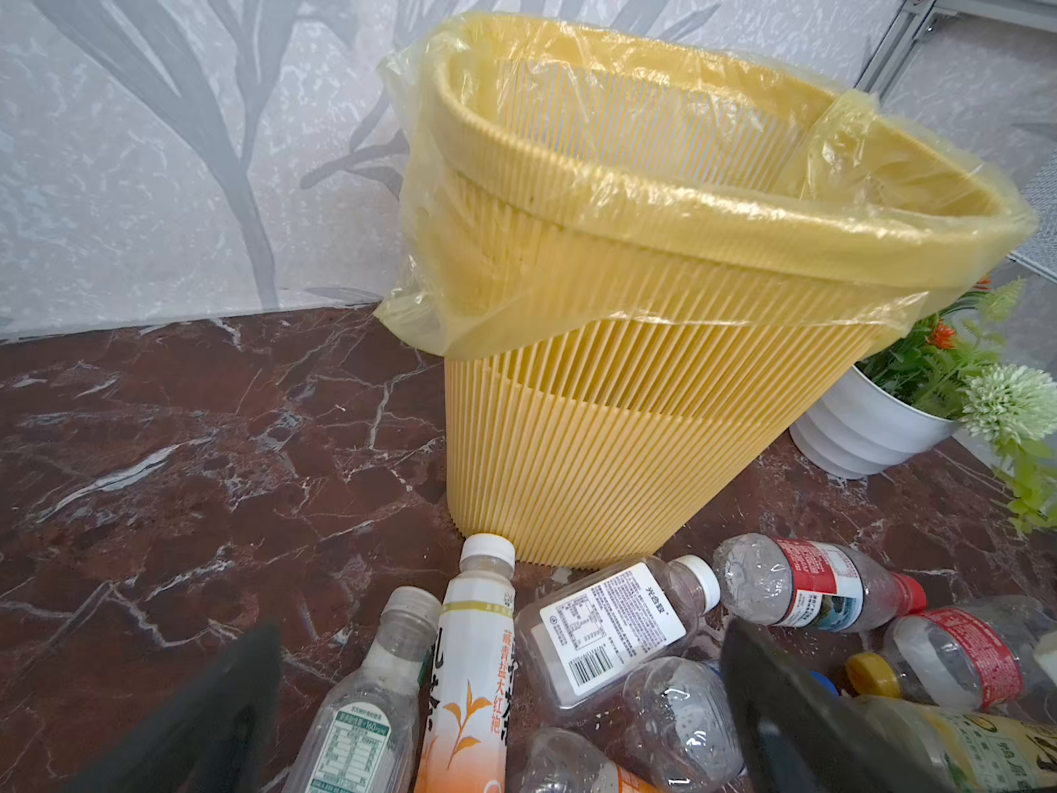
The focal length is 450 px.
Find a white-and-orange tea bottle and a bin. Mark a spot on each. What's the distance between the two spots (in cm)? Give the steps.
White-and-orange tea bottle: pixel (471, 679), depth ≈ 25.9 cm
Bin: pixel (588, 447), depth ≈ 24.1 cm
Gap in the image plane ≈ 14.4 cm
Depth gap = 25.9 - 24.1 = 1.8 cm
Straight-line distance = √(gap in the image plane² + depth gap²) = √(14.4² + 1.8²) = 14.5 cm
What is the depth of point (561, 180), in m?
0.141
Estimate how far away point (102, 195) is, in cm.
41.9
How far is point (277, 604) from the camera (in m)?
0.322
